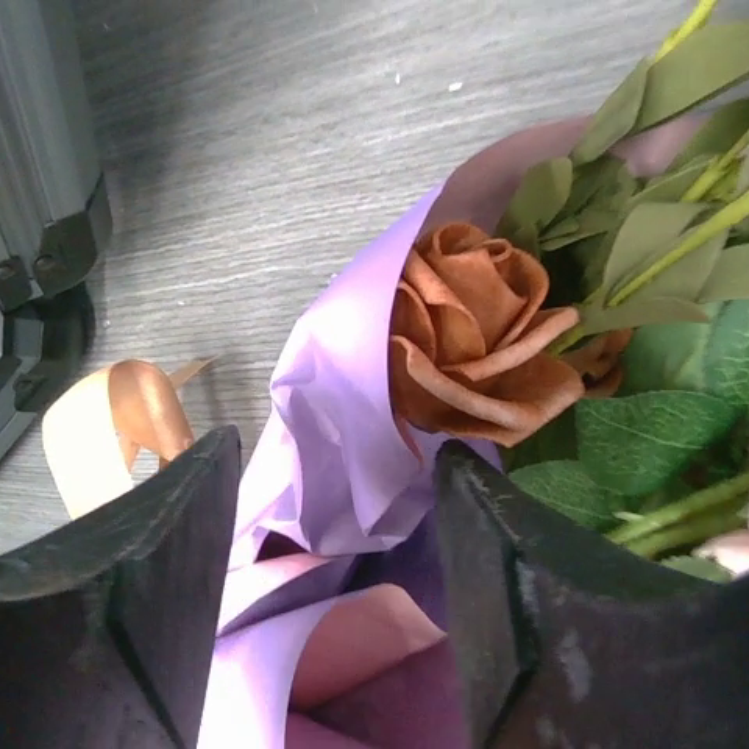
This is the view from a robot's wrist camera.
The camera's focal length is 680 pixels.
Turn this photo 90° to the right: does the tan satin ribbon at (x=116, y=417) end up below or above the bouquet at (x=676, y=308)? above
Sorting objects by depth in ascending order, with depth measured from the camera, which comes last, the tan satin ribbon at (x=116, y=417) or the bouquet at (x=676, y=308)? the tan satin ribbon
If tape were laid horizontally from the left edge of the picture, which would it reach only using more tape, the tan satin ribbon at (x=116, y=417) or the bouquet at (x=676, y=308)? the bouquet
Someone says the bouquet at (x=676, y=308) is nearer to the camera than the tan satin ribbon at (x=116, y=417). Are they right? yes
